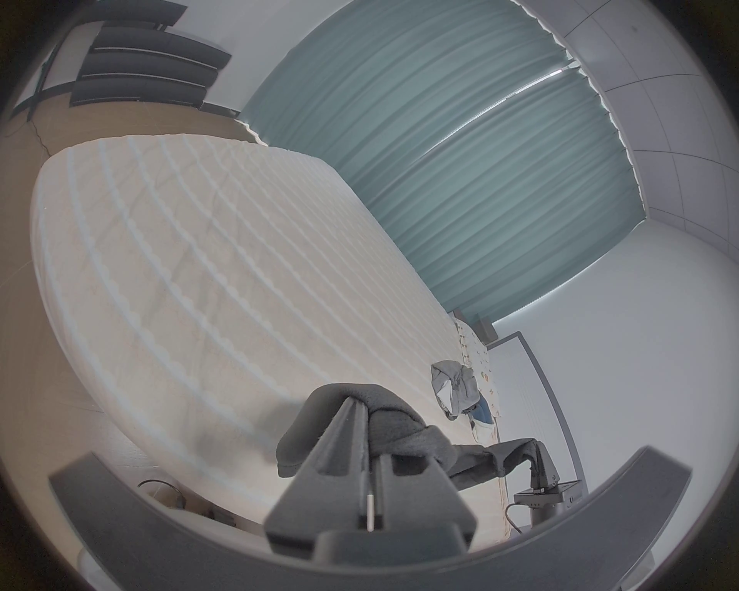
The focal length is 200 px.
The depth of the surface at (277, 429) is 24.1 cm.
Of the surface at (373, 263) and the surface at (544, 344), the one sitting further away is the surface at (544, 344).
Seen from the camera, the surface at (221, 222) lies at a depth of 33.7 cm.
